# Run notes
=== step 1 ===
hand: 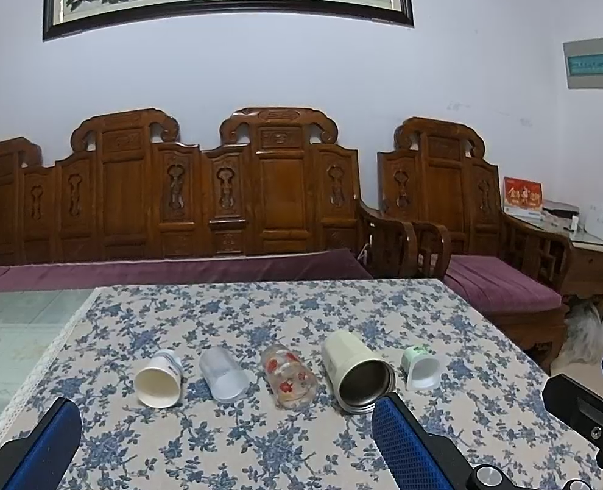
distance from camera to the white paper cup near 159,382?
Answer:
The camera is 0.49 meters from the white paper cup near 159,382.
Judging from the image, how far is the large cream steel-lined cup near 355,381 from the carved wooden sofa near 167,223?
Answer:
Around 1.27 meters.
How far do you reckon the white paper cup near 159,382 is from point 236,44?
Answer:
Roughly 1.54 meters in a straight line.
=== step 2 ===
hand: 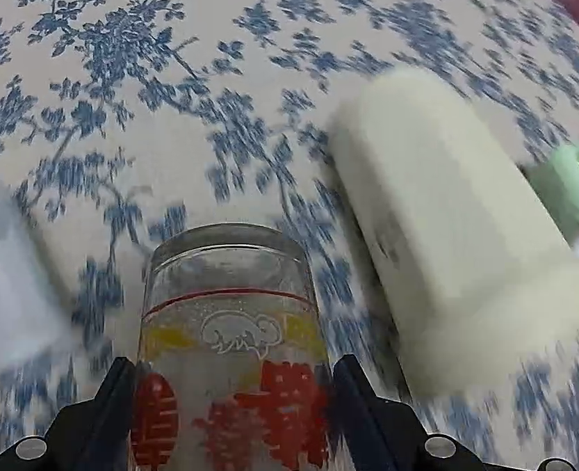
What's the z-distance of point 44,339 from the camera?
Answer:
Roughly 0.16 meters from the viewpoint.
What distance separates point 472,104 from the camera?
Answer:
Close to 0.28 meters.
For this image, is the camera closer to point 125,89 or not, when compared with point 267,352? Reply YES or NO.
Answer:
NO.
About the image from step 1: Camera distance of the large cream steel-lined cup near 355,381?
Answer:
About 0.54 meters.
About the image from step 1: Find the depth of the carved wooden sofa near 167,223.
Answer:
Roughly 1.57 meters from the viewpoint.
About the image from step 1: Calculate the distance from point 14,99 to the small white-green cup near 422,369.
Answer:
2.05 meters
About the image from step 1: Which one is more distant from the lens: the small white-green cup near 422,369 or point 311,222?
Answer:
Point 311,222, by depth.
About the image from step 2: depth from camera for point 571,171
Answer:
Point 571,171 sits about 0.22 meters away.
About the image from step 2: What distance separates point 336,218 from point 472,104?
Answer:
Straight line: 0.16 meters.
